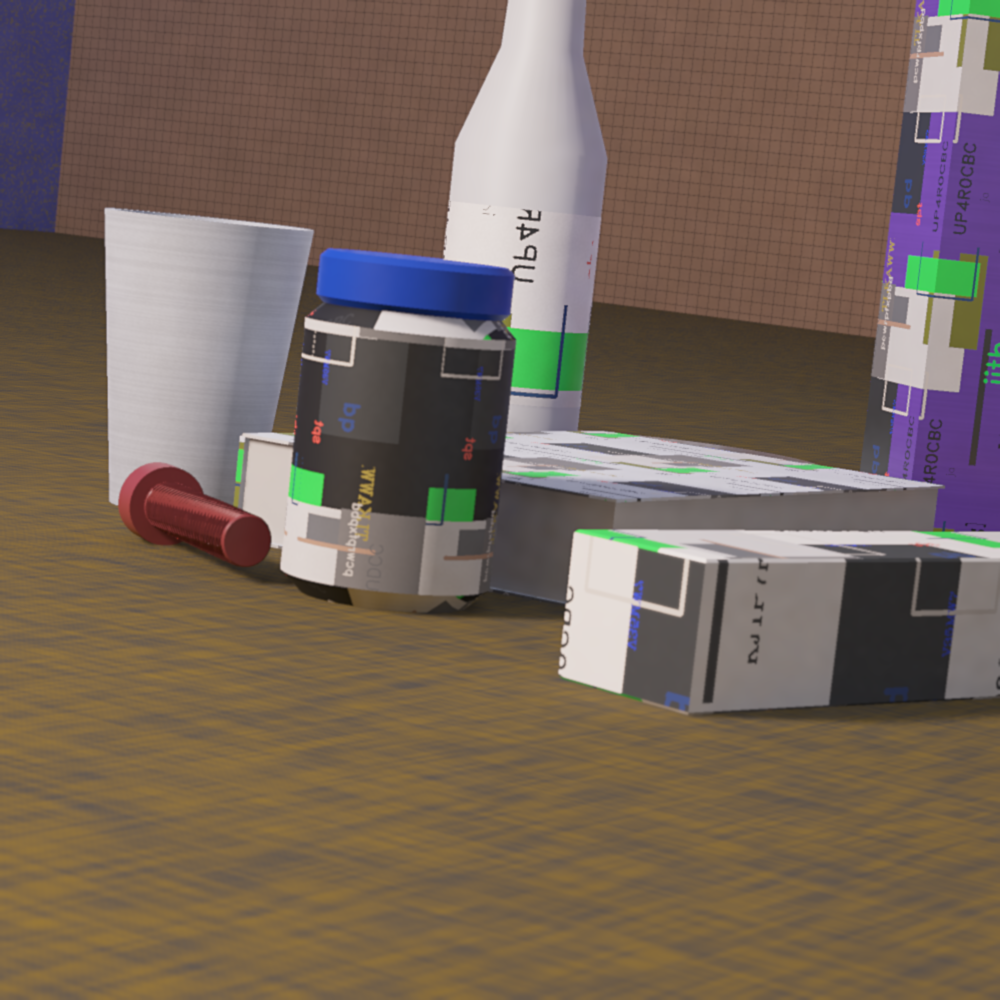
lens-to-bolt at (190, 516) distance: 0.848 meters.
lens-to-jar at (400, 432) distance: 0.791 meters.
camera depth of the cup at (196, 339): 0.957 meters.
the spot at pixel (882, 316) depth value: 1.118 meters.
